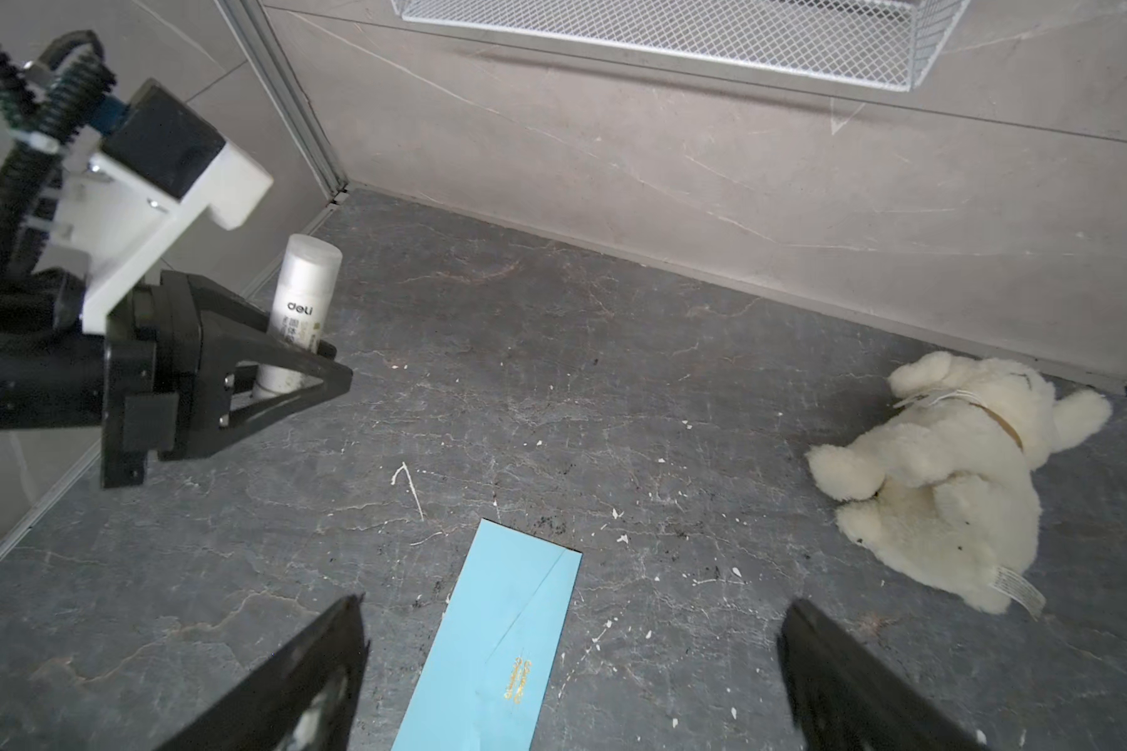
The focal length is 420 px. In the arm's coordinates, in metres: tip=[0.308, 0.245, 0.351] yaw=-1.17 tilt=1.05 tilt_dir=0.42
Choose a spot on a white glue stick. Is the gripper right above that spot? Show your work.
White glue stick: at (304, 296)
Where the gripper would land: (583, 657)
Offset right in the image ≈ -0.145 m
Offset up in the image ≈ 0.149 m
Image right, in the arm's axes = (cos(yaw), sin(yaw)) = (cos(-1.17), sin(-1.17)) = (0.390, -0.921)
Image up, in the arm's axes = (-sin(yaw), cos(yaw)) = (0.921, 0.390)
Move = offset right * image right + offset up * image up = -0.145 * (0.390, -0.921) + 0.149 * (0.921, 0.390) = (0.081, 0.192) m
Target = tip + move = (0.308, 0.245) + (0.081, 0.192) = (0.389, 0.437) m
Length of the move = sqrt(0.081^2 + 0.192^2) = 0.208 m
Lined up (within 0.02 m)? 0.208 >= 0.02, so no
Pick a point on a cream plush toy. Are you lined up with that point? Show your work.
Cream plush toy: at (943, 480)
Where the gripper would land: (583, 657)
Offset right in the image ≈ 0.288 m
Offset up in the image ≈ 0.105 m
Image right, in the arm's axes = (cos(yaw), sin(yaw)) = (cos(-1.17), sin(-1.17)) = (0.390, -0.921)
Image up, in the arm's axes = (-sin(yaw), cos(yaw)) = (0.921, 0.390)
Move = offset right * image right + offset up * image up = 0.288 * (0.390, -0.921) + 0.105 * (0.921, 0.390) = (0.209, -0.224) m
Target = tip + move = (0.308, 0.245) + (0.209, -0.224) = (0.517, 0.021) m
Length of the move = sqrt(0.209^2 + (-0.224)^2) = 0.306 m
Lined up (within 0.02 m)? 0.306 >= 0.02, so no
